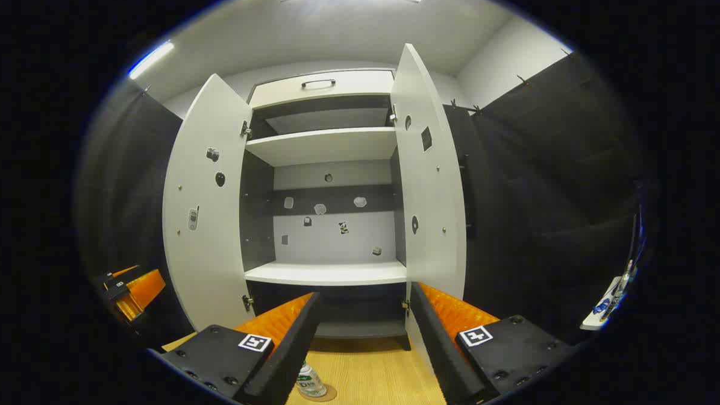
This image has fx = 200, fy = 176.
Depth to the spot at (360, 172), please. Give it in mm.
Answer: Approximately 843 mm.
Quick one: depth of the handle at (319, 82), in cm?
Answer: Approximately 54.8 cm.
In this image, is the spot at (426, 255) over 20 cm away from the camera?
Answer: Yep.
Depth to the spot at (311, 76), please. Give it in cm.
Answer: Approximately 55.1 cm.
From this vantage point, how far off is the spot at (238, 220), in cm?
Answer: Approximately 50.9 cm.
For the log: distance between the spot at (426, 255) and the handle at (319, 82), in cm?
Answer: Approximately 68.7 cm.
